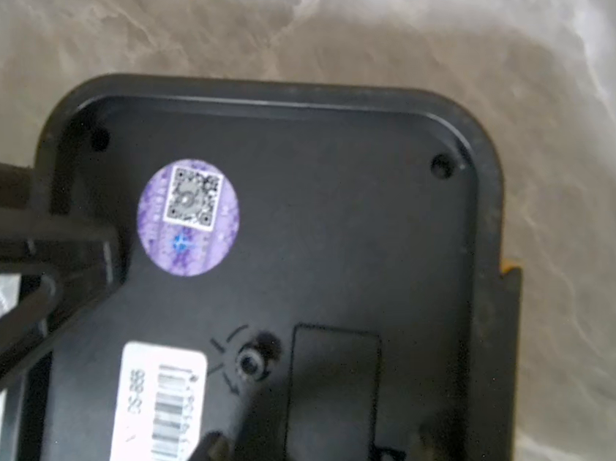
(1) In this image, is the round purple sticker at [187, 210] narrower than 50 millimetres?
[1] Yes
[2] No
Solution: 1
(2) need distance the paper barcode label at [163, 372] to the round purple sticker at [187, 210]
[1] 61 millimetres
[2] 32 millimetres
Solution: 2
